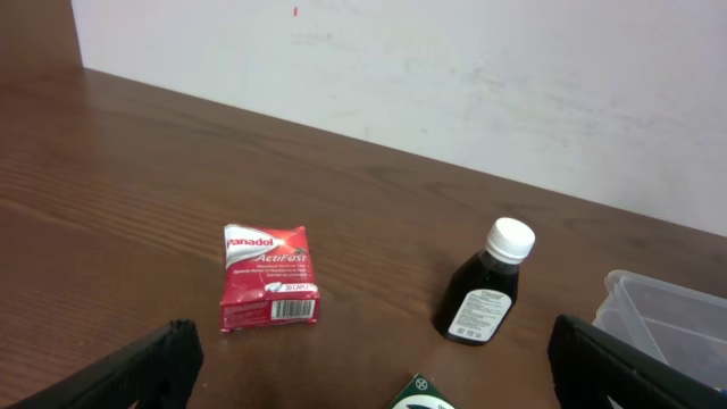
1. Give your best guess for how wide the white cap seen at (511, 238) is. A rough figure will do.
3 centimetres or so.
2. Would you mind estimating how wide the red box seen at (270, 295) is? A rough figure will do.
Probably around 6 centimetres.
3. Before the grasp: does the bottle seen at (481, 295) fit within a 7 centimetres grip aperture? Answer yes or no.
Yes
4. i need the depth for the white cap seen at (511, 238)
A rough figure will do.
About 25 centimetres.
